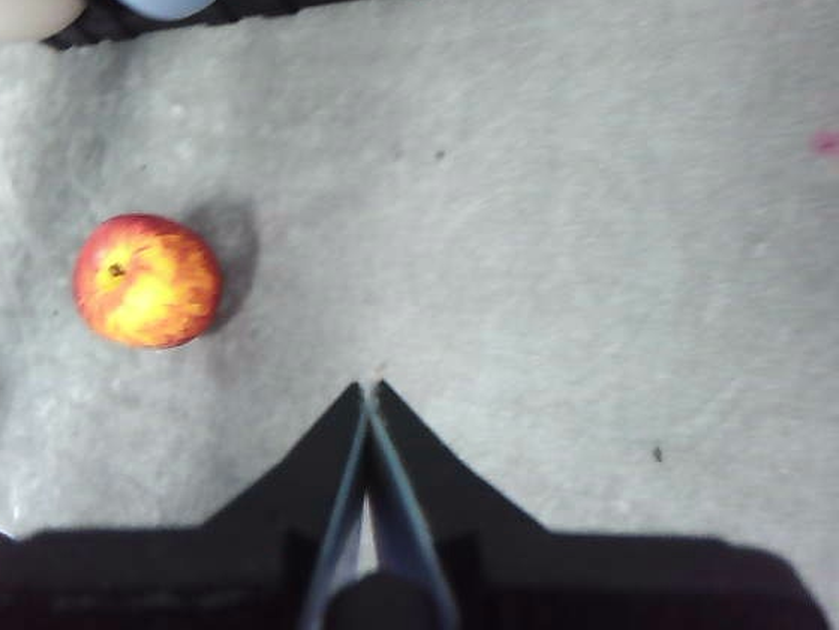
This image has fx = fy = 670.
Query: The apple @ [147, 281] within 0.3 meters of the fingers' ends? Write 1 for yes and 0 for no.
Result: 1
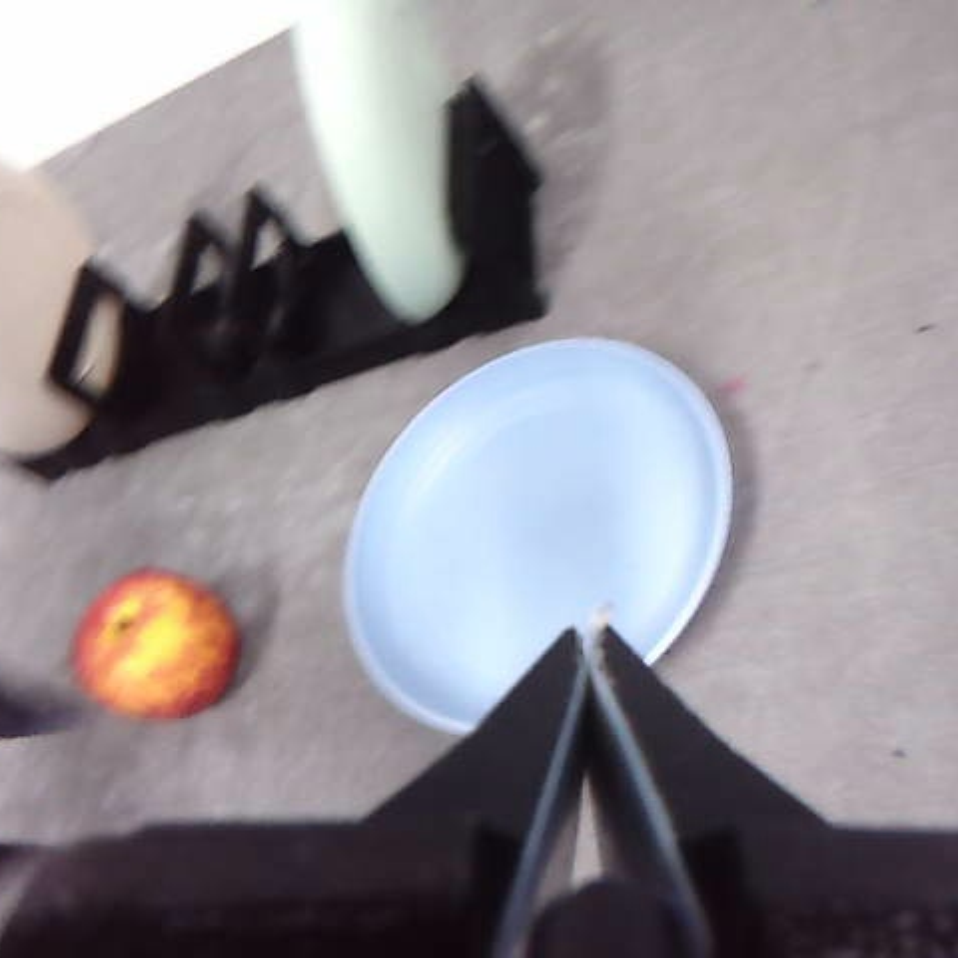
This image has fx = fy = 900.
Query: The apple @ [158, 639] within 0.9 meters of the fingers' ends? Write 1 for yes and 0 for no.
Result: 1
